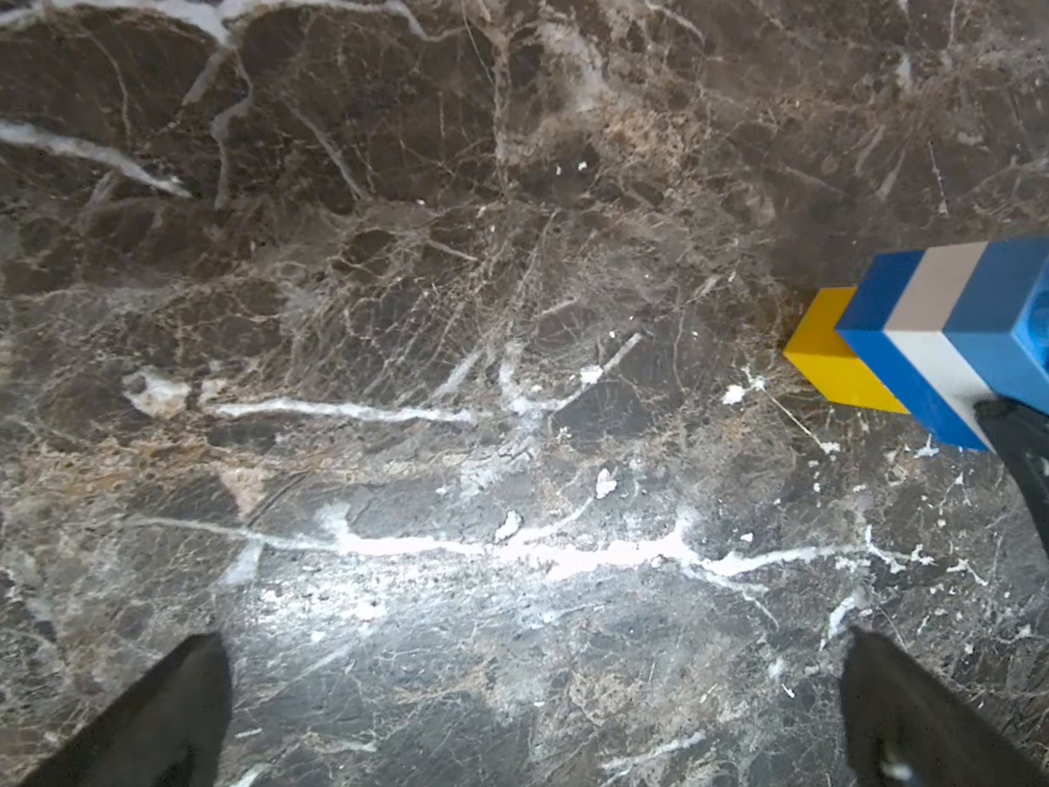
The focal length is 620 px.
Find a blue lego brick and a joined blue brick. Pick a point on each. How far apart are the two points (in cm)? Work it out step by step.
Blue lego brick: pixel (892, 267), depth: about 20.4 cm
Joined blue brick: pixel (1014, 317), depth: about 15.8 cm
Difference across the image: about 1.7 cm
Depth difference = 20.4 - 15.8 = 4.6 cm
Straight-line distance = sqrt(difference across the image^2 + depth difference^2) = sqrt(1.7^2 + 4.6^2) = 4.9 cm
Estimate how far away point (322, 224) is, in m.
0.191
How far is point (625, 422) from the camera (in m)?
0.232
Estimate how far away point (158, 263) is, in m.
0.178
